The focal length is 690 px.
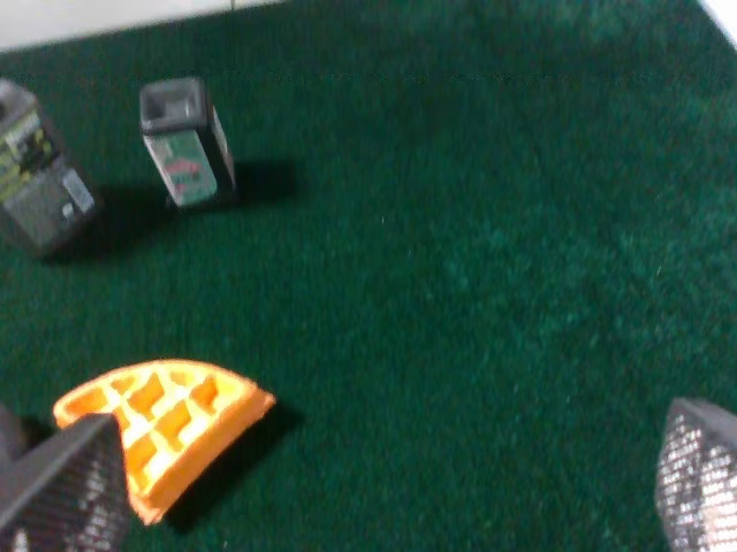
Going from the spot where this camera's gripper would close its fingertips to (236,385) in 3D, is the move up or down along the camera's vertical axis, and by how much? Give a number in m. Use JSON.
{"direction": "down", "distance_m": 0.026}

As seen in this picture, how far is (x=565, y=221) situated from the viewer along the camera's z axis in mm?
452

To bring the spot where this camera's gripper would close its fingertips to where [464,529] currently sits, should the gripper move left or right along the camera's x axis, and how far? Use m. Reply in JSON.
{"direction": "right", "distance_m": 0.045}

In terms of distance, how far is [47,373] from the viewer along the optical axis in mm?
425

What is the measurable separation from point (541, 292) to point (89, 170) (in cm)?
33.8

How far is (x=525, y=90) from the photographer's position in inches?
20.64

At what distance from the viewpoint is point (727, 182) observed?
0.457 meters

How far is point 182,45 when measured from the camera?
595 millimetres

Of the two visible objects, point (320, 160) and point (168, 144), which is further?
point (320, 160)

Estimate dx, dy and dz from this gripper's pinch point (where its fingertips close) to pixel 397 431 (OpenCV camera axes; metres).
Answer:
(0.013, 0.053, 0.263)

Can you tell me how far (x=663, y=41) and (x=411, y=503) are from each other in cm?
40.4

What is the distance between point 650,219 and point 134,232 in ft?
1.124

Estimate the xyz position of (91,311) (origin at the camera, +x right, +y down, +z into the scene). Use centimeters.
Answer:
(-17.5, 2.0, 44.7)

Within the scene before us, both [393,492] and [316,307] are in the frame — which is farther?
[316,307]

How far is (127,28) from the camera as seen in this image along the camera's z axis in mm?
617

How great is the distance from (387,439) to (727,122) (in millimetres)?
327

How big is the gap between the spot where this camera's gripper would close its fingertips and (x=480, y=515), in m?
0.255

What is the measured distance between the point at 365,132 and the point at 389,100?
0.123ft

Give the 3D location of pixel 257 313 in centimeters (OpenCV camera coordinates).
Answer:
(-6.8, 2.1, 43.5)

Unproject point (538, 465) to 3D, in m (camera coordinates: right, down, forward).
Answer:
(0.090, 0.097, 0.364)

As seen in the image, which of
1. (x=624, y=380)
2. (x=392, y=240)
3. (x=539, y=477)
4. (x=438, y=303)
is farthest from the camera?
(x=392, y=240)

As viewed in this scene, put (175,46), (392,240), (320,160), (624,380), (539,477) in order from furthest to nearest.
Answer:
(175,46) → (320,160) → (392,240) → (624,380) → (539,477)

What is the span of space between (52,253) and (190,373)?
169 millimetres

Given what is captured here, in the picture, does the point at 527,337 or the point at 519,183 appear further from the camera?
the point at 519,183

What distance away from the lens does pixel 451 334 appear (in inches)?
16.27

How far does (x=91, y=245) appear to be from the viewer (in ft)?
1.566

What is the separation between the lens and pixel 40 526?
3.46 inches
